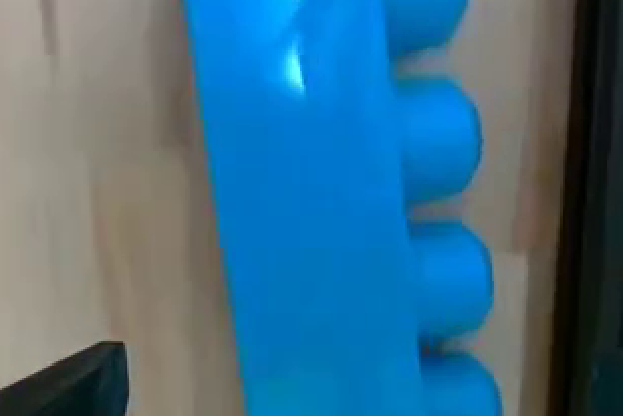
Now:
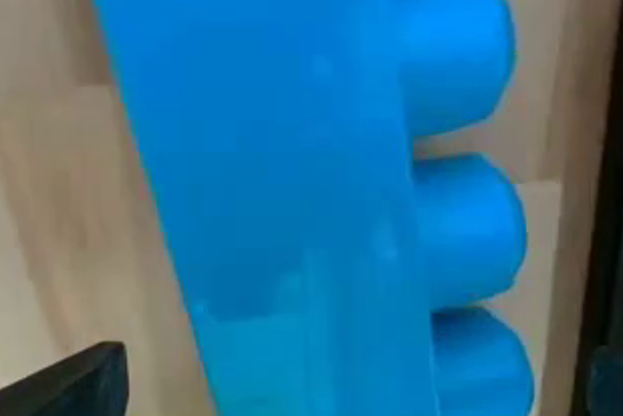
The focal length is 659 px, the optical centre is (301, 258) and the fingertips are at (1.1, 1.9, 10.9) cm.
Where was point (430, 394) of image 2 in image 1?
[416, 407]
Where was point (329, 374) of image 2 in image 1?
[336, 380]
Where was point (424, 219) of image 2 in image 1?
[414, 266]
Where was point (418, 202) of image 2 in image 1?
[410, 253]
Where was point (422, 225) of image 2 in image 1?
[413, 270]
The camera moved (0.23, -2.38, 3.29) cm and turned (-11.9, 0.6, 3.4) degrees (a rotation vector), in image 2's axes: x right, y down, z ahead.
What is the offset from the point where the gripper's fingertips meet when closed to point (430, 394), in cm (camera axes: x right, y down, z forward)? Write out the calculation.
Match in image 1: (416, 407)
Lens distortion: small
Without the rotation = (416, 407) rotated by (11.9, -0.6, -3.4) degrees = (411, 261)
Parallax in y = 261 - 394 = -133 px
Pixels from centre = 261 - 258 = 3 px
Depth = (focal length · move down - pixels from centre · move ahead) / parallax = (659 · (-2.38) - 3 · 3.29) / (-133) = (-1568.42 - 9.87) / (-133) = -1578.29 / (-133) = 11.9 cm
Right of the camera = (x - centre x) · depth / focal length = (430 - 301) · 11.9 / 659 = 2.3 cm
Down from the camera = (y - centre y) · depth / focal length = (394 - 258) · 11.9 / 659 = 2.5 cm
From the fingertips = (right, down, depth) - fingertips = (2.3, 2.5, 11.9) - (1.1, 1.9, 10.9) = (1.2, 0.6, 1.0) cm
Is that point where the fingertips would close? maybe
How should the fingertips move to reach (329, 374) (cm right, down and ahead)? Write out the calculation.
Match in image 1: (336, 380)
Lens distortion: small
Without the rotation = (336, 380) rotated by (11.9, -0.6, -3.4) degrees = (332, 240)
Parallax in y = 240 - 374 = -134 px
Pixels from centre = 240 - 258 = -18 px
Depth = (focal length · move down - pixels from centre · move ahead) / parallax = (659 · (-2.38) - (-18) · 3.29) / (-134) = (-1568.42 - (-59.22)) / (-134) = -1509.2 / (-134) = 11.3 cm
Right of the camera = (x - centre x) · depth / focal length = (329 - 301) · 11.3 / 659 = 0.5 cm
Down from the camera = (y - centre y) · depth / focal length = (374 - 258) · 11.3 / 659 = 2.0 cm
From the fingertips = (right, down, depth) - fingertips = (0.5, 2.0, 11.3) - (1.1, 1.9, 10.9) = (-0.6, 0.1, 0.4) cm
Is that point where the fingertips would close? yes
